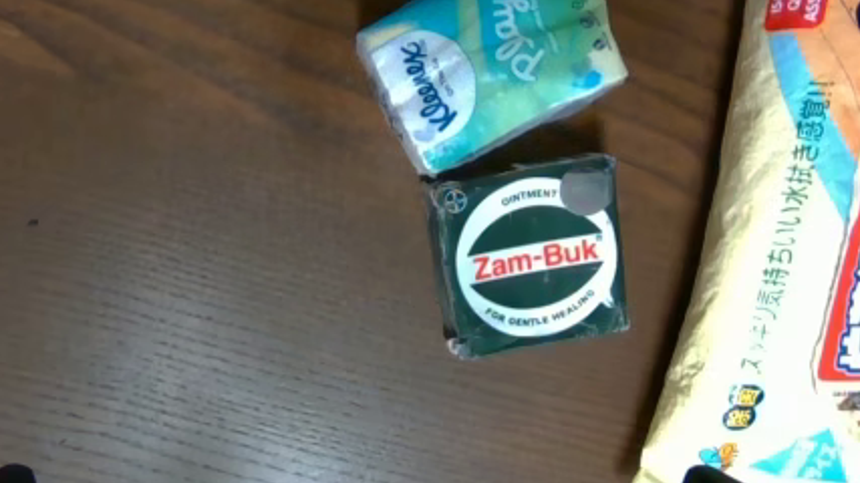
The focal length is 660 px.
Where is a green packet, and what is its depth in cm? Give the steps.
Position in the image: (492, 55)
Endpoints: (385, 106), (605, 2)
Apparent size = √((605 − 385)² + (106 − 2)²) = 243 px
Actual size ≈ 7.7 cm
Depth = focal length × actual size ÷ apparent size = 660 × 7.7 ÷ 243 = 20.9 cm
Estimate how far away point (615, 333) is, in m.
0.26
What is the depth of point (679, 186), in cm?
24.6
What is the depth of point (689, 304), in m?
0.24
